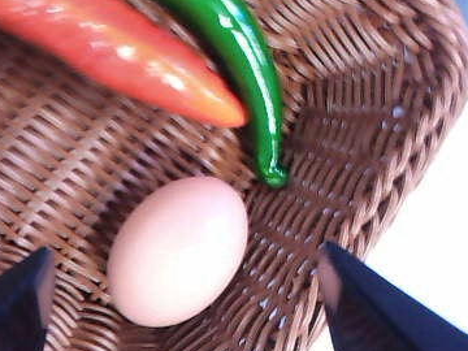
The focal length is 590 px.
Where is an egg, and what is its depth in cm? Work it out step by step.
Position in the image: (177, 248)
Endpoints: (125, 316), (229, 186)
Size in pixels = sqrt((229 - 125)^2 + (316 - 186)^2) = 166 px
True size: about 5.9 cm
Distance from the camera = focal length * true size / size in pixels = 590 * 5.9 / 166 = 21.0 cm
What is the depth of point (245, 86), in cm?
23.4
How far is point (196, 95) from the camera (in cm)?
22.7
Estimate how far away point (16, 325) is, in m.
0.100
